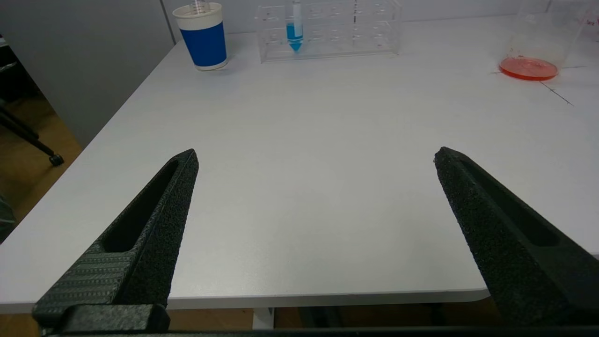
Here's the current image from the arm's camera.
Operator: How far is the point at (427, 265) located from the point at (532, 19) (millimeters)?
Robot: 398 millimeters
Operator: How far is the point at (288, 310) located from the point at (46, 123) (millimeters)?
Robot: 2380 millimeters
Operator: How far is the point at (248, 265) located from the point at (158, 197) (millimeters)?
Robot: 156 millimeters
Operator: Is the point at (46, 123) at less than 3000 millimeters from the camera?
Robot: Yes
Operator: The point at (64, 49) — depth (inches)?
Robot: 30 inches
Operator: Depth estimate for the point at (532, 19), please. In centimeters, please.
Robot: 41 centimeters
